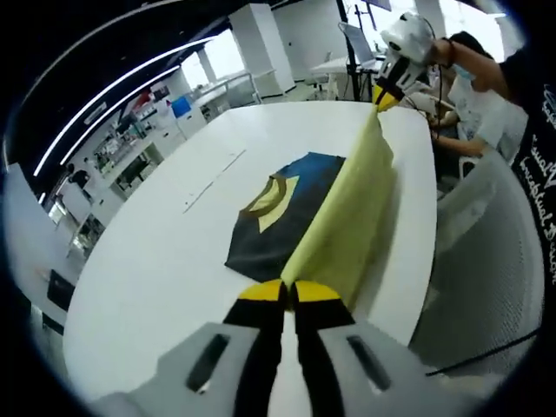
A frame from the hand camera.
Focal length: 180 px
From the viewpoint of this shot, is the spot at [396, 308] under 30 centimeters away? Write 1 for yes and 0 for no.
1
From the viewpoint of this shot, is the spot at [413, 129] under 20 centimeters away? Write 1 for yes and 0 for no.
0
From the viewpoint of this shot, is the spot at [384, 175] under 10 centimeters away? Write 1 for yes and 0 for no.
0
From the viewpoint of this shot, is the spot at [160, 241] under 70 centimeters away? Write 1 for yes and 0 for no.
1
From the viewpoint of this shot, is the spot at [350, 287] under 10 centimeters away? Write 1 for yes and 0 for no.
0
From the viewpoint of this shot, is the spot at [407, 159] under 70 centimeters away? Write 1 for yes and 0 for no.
1
